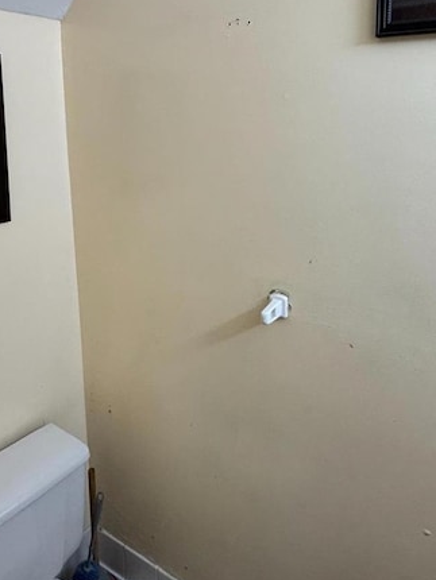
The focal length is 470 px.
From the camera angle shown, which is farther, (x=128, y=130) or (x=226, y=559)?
(x=226, y=559)

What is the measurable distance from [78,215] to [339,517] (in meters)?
1.09

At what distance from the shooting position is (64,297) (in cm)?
155

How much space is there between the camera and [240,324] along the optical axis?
4.04ft

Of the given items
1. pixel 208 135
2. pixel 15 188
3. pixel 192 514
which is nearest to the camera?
pixel 208 135

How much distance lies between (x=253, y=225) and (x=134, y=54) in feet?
1.81

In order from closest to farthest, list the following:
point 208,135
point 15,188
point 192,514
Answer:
point 208,135
point 15,188
point 192,514

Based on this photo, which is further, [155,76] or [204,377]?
[204,377]

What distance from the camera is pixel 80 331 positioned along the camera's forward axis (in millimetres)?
1629

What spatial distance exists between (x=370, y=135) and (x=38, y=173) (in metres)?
0.95

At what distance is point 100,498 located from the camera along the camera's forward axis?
1.75 metres

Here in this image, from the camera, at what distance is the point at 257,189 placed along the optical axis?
1.08m

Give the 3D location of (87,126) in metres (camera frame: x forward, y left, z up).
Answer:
(1.33, 0.39, 0.49)

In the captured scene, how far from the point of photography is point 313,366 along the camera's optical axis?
3.77 ft

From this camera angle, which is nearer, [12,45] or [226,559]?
[12,45]

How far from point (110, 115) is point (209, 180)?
1.23 ft

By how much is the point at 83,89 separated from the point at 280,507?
4.15 feet

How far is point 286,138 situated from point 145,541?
1.42 meters

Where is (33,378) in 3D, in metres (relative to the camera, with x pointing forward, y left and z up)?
(1.52, 0.57, -0.25)

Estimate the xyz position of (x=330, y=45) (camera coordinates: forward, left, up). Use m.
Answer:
(0.89, -0.23, 0.50)

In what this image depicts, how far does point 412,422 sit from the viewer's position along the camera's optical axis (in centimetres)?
107

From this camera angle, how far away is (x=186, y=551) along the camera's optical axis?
1621 millimetres

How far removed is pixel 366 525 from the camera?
121cm
